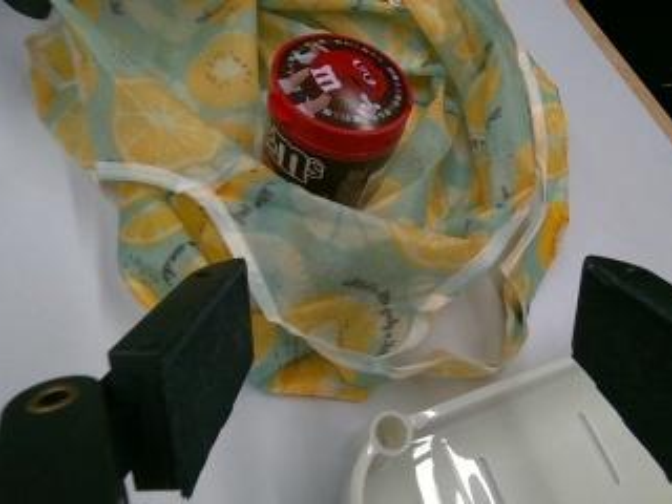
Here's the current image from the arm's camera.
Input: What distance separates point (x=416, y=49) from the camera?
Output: 304 mm
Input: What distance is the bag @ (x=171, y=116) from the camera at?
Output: 202 mm
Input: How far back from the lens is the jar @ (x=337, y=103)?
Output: 191 mm
